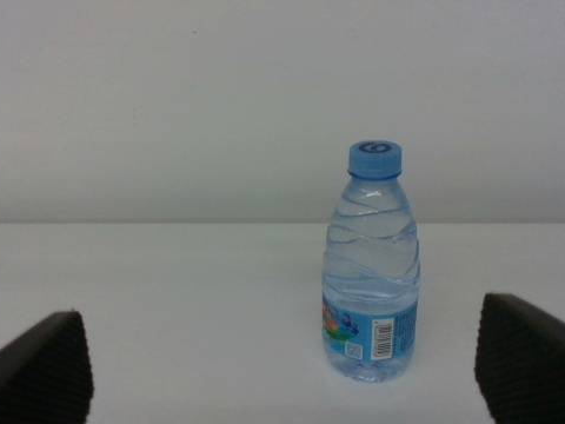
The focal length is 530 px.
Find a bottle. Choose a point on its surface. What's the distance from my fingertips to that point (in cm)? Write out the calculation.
Where the fingertips would meet: pixel (293, 353), depth ≈ 11.9 cm
Bottle: pixel (371, 258), depth ≈ 33.6 cm
Forward = object depth − fingertip depth = 33.6 − 11.9 = 21.7 cm
Right of the fingertips ≈ 6.1 cm
Down from the fingertips ≈ -0.2 cm
Total distance = √(forward² + right² + down²) = √(21.7² + 6.1² + (-0.2)²) = 22.5 cm
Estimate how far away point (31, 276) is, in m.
0.521
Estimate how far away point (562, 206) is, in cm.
64.6
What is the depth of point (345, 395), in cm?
37.9
